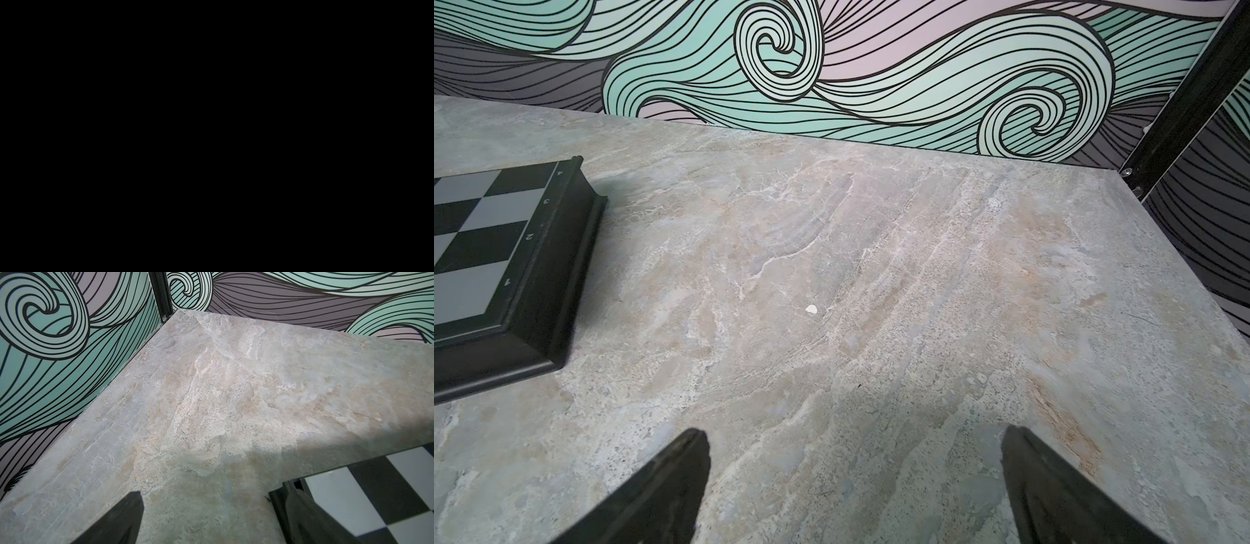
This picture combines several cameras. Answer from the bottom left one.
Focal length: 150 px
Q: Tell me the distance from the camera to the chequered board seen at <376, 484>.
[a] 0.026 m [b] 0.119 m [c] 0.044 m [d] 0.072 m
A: [b] 0.119 m
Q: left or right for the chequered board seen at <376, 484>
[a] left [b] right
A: [b] right
